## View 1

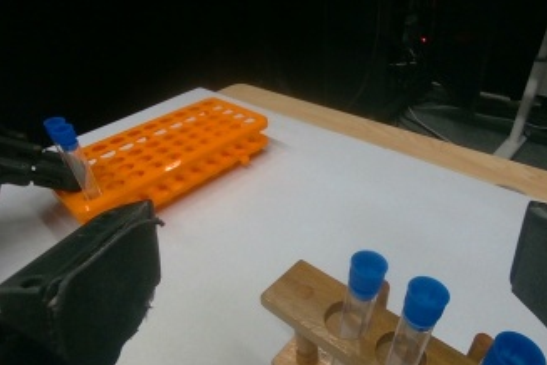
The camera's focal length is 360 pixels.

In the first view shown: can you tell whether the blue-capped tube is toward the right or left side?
Left.

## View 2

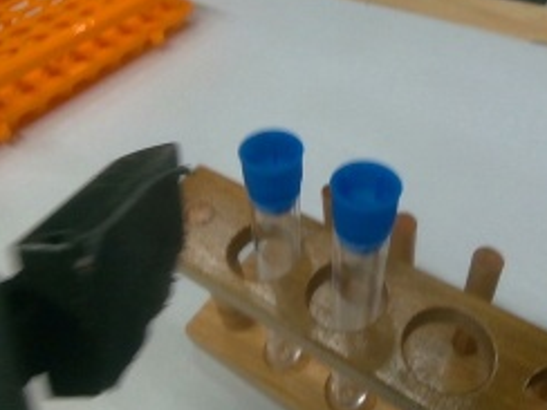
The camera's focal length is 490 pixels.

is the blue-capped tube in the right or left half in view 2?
Right.

